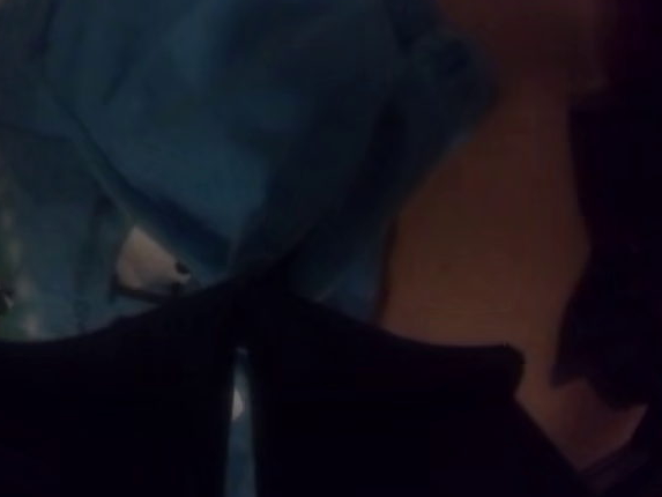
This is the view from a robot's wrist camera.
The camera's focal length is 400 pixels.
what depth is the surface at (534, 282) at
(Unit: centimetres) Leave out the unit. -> 16.7
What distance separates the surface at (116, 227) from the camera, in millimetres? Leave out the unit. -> 164
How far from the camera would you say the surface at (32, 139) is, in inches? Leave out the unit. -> 6.7
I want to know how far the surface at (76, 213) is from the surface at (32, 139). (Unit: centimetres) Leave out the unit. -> 6.0
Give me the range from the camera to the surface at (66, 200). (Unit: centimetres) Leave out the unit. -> 16.8
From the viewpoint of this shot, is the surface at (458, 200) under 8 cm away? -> no
